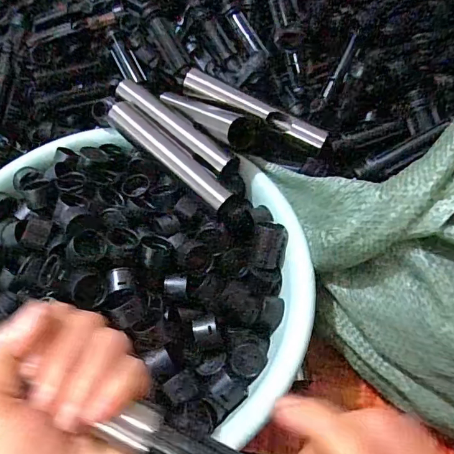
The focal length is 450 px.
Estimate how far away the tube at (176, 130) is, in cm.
40.2
